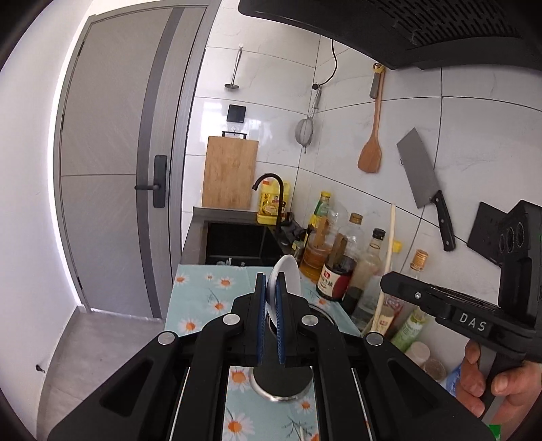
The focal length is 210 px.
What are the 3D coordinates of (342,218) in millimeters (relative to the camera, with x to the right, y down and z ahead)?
(212, -27, 611)

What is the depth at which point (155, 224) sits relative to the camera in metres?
1.038

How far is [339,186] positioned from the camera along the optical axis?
0.730 metres

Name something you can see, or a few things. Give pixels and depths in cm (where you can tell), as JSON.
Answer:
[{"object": "white ceramic spoon", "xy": [288, 271]}, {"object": "sink", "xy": [237, 241], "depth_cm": 107.5}, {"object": "daisy-print cloth", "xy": [203, 299], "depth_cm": 49.9}, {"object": "cleaver", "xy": [423, 187], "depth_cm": 37.0}, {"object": "black utensil holder", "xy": [283, 375], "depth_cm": 25.5}]

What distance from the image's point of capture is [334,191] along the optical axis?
759 millimetres

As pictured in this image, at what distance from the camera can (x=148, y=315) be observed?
125.4 centimetres

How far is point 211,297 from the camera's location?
511mm

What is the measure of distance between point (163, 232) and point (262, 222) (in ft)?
1.854

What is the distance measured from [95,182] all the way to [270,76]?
3.671 feet

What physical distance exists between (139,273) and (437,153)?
1514mm

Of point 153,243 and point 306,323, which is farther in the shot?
point 153,243

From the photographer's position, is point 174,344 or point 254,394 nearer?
point 174,344

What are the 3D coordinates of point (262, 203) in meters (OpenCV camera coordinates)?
(-0.053, -0.120, 1.069)

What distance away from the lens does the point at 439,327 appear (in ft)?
0.978

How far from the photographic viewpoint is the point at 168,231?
42.21 inches

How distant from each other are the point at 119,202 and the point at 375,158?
1.221m

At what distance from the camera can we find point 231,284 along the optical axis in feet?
1.910

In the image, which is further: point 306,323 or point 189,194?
point 189,194
